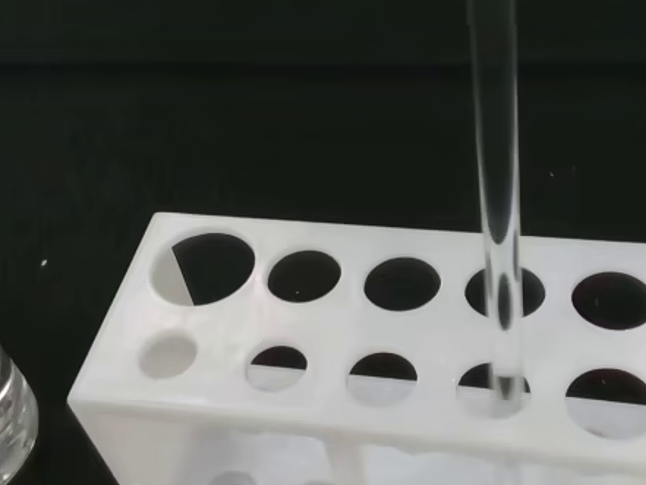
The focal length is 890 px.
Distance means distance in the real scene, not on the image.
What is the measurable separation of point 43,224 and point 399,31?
0.686 ft

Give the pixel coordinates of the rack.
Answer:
[359, 422]

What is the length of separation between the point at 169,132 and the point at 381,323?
0.793ft

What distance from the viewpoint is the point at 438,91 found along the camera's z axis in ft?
1.458

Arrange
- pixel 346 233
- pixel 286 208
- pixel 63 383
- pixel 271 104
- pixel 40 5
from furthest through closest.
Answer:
pixel 40 5, pixel 271 104, pixel 286 208, pixel 63 383, pixel 346 233

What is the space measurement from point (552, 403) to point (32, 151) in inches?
12.64

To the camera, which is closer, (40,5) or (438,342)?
(438,342)

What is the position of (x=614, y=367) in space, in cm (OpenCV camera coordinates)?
(7.3, 3.1, 22.1)

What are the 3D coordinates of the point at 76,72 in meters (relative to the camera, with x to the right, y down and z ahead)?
(-0.132, -0.091, 0.494)

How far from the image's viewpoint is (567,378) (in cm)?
22.0

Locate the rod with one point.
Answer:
[498,195]

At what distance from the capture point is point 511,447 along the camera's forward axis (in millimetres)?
209

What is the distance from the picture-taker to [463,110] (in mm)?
433

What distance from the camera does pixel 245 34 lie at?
499mm

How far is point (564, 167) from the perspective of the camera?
1.302ft

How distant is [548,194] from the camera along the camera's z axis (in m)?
0.388

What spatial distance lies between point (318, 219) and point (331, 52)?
0.402 ft

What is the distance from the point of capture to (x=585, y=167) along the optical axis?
0.395 metres
